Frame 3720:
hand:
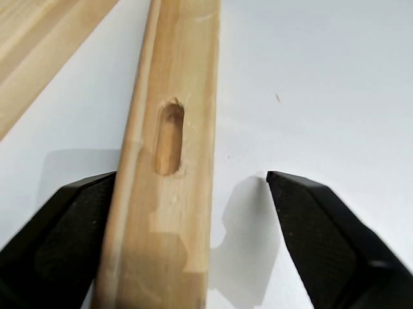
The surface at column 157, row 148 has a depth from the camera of 0.08 m.
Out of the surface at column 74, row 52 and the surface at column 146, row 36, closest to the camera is the surface at column 146, row 36.
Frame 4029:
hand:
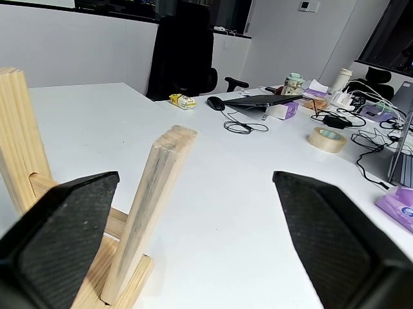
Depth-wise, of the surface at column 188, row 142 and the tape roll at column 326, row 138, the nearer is the surface at column 188, row 142.
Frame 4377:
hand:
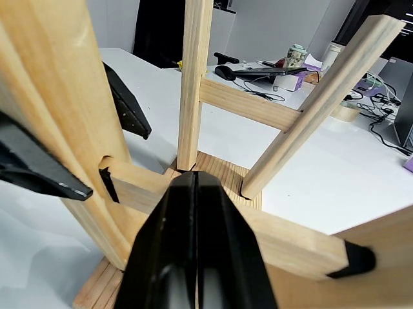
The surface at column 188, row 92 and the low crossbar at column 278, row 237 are 0.16 m apart.
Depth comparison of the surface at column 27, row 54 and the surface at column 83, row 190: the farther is the surface at column 83, row 190.
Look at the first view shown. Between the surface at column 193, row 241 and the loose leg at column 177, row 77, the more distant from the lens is the loose leg at column 177, row 77.
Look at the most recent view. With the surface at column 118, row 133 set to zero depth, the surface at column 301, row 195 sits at 0.20 m.
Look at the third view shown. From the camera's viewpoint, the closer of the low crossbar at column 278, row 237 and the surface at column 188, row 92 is the low crossbar at column 278, row 237.
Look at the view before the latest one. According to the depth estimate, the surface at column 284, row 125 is 0.81 m from the camera.
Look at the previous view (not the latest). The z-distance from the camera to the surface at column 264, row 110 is 0.91 m.
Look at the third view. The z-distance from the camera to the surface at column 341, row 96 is 0.17 m.
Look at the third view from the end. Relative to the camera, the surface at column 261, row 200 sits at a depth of 0.11 m.
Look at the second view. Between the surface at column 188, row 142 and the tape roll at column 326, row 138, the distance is 0.68 m.
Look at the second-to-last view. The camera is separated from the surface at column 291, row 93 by 0.96 m.
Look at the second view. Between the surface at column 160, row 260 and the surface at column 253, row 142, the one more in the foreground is the surface at column 160, row 260.
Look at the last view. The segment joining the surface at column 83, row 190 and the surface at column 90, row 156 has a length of 0.02 m.
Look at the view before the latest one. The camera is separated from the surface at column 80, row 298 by 0.22 m.
